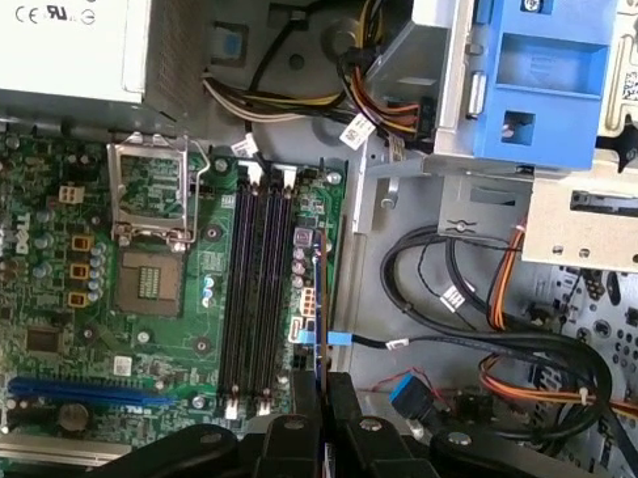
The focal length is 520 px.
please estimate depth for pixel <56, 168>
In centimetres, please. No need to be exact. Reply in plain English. In camera coordinates, pixel <56, 168> has a depth of 31 cm.
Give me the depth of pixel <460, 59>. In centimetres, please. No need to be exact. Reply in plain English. The photo places pixel <460, 59> at a depth of 18 cm.
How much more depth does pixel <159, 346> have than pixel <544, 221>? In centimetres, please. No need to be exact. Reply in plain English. The depth of pixel <159, 346> minus the depth of pixel <544, 221> comes out to 14 cm.
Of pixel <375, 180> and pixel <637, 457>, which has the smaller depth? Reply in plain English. Comparing pixel <375, 180> with pixel <637, 457>, the nearer to the camera is pixel <637, 457>.
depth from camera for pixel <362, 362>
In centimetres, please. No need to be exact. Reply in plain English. Pixel <362, 362> has a depth from the camera of 36 cm.
